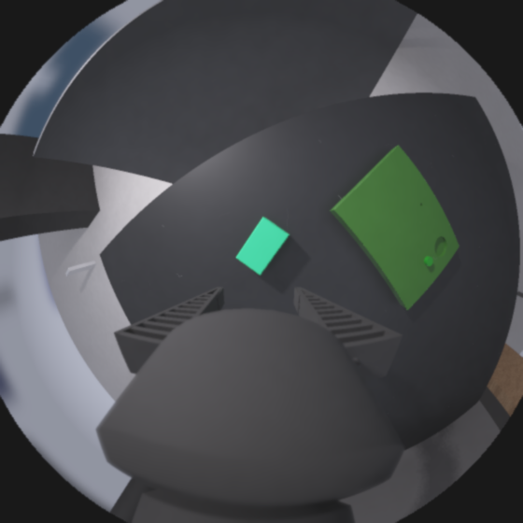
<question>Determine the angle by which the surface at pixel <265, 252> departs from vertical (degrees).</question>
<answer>90</answer>
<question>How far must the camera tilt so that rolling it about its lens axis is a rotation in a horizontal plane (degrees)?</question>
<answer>15</answer>
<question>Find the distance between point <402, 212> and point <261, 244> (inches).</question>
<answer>7.6</answer>
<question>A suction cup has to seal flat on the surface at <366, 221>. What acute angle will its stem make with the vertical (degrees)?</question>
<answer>0</answer>
